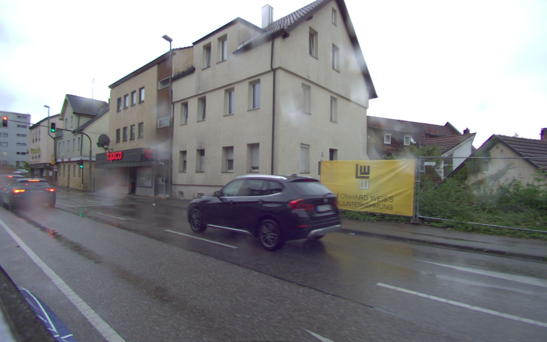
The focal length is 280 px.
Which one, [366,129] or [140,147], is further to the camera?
[140,147]

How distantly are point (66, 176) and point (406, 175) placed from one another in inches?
1558

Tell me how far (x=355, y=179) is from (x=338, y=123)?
23.1 ft

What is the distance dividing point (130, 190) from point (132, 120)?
5590 millimetres

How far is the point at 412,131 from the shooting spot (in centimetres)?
3426

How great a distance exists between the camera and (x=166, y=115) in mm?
19603

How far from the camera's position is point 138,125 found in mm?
22416

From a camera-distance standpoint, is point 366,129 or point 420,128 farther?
point 420,128

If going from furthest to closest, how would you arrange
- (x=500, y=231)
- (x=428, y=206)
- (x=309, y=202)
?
(x=428, y=206) > (x=500, y=231) > (x=309, y=202)

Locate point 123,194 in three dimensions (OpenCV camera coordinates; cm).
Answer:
(-1218, 200, 2371)

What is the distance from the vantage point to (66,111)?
117ft

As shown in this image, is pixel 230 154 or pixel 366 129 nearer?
pixel 230 154

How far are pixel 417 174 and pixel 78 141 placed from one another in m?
35.1

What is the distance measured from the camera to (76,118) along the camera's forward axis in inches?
1296

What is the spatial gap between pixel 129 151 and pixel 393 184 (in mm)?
18317

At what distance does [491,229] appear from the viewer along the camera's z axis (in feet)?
24.5

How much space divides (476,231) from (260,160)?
8269 millimetres

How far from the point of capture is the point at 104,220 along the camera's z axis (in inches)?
394

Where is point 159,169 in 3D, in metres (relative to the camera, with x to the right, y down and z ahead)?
(-7.69, -0.04, 19.97)

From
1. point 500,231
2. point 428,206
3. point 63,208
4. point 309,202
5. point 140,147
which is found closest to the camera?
point 309,202

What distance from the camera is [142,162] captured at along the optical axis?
1909cm

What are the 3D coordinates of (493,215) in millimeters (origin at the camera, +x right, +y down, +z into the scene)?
(6738, 1311, 8530)

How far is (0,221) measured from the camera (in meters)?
9.69
